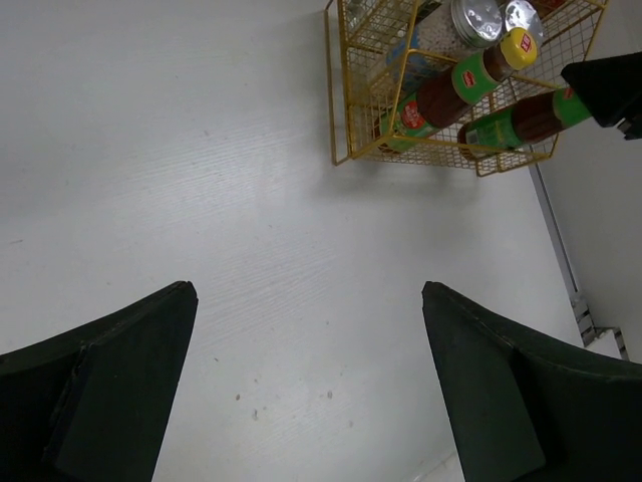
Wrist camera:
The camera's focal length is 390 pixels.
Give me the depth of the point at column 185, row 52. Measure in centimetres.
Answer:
42.1
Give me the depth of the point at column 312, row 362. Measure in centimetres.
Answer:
45.0
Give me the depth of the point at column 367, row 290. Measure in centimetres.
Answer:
49.1
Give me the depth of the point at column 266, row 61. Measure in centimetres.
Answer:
46.2
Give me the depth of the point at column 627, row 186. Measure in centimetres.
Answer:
62.1
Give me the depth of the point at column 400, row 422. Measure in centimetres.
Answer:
49.3
